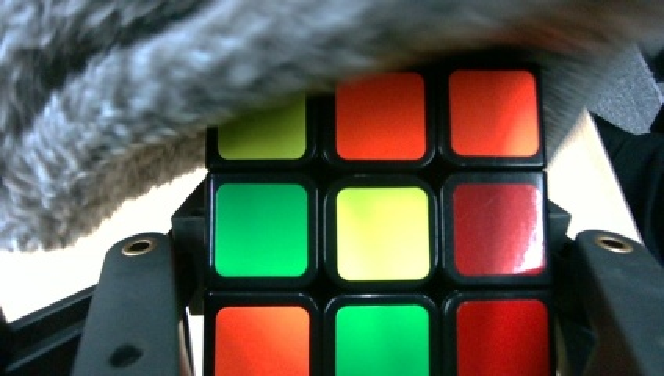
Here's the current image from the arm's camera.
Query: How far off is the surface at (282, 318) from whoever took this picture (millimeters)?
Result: 69 millimeters
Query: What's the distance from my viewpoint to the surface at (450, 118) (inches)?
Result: 3 inches
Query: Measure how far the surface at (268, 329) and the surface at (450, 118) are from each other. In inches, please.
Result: 2 inches
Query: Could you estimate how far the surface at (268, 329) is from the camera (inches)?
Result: 3 inches
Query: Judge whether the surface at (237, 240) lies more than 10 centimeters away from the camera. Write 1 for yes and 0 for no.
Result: 0
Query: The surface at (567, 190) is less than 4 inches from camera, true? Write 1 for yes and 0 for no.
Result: 0
